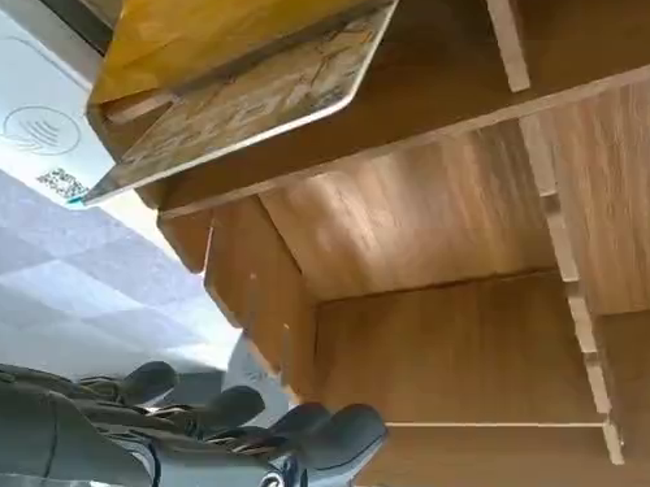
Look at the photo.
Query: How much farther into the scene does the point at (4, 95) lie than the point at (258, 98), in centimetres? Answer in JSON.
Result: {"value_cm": 9.4}
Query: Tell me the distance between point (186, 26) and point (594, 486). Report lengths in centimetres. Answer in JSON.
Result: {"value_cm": 18.6}
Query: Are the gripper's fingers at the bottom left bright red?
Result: No, they're dark grey or black.
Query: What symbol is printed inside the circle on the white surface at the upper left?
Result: Curved lines, like a contactless symbol
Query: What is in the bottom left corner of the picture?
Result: The robot gripper's dark fingers
